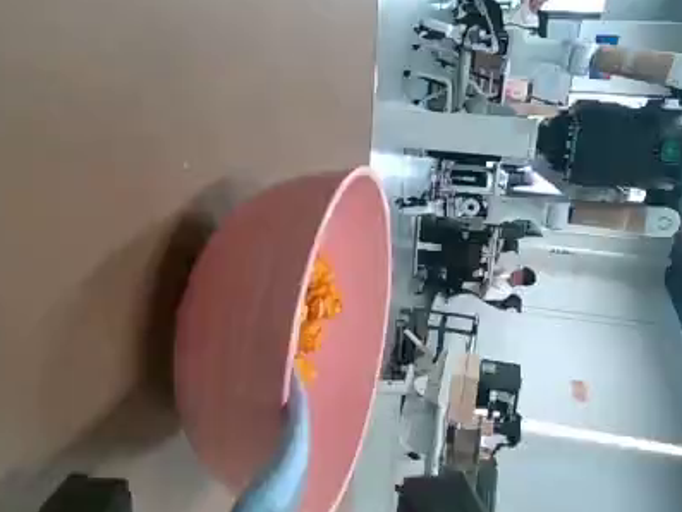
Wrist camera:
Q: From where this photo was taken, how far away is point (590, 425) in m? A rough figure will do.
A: 6.5
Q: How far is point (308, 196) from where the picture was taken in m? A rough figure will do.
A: 0.2
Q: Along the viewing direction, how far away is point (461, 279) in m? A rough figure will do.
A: 7.2
